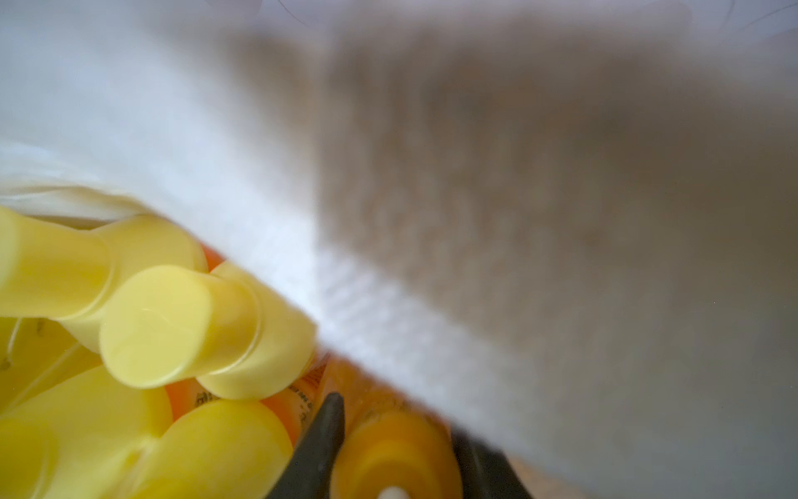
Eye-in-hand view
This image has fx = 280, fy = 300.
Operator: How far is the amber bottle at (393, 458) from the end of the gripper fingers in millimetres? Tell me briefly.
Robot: 31 millimetres in a straight line.
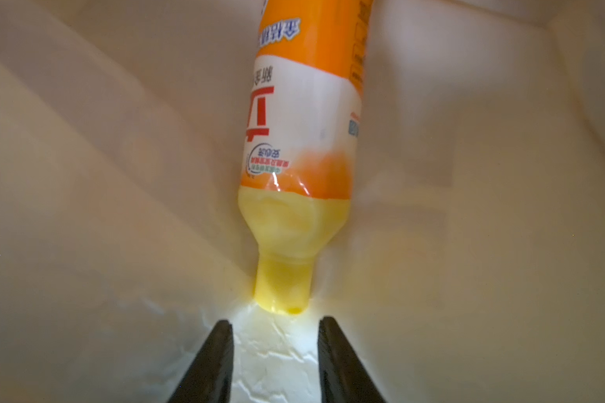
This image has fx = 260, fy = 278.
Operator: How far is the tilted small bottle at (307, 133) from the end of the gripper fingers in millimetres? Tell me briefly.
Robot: 71 millimetres in a straight line.
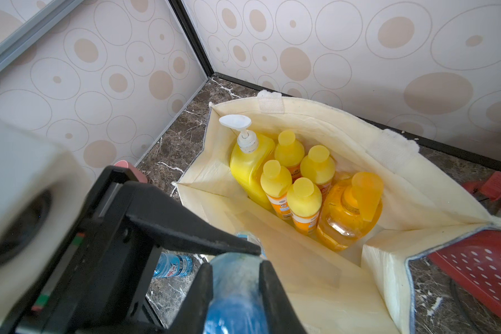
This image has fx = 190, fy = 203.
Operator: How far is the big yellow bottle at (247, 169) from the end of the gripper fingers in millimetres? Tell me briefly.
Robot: 257 millimetres in a straight line.
